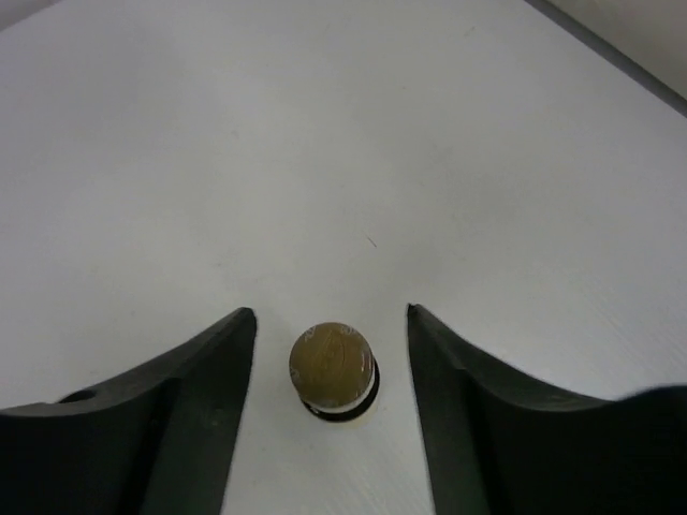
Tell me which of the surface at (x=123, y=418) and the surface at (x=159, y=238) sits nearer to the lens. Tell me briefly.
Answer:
Looks like the surface at (x=123, y=418).
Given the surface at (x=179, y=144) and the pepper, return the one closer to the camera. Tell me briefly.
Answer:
I can't tell, because I don't see any pepper.
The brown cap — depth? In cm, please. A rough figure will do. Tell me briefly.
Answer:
Roughly 13 centimeters.
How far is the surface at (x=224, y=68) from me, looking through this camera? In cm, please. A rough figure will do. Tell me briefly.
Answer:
37 centimeters from the camera.
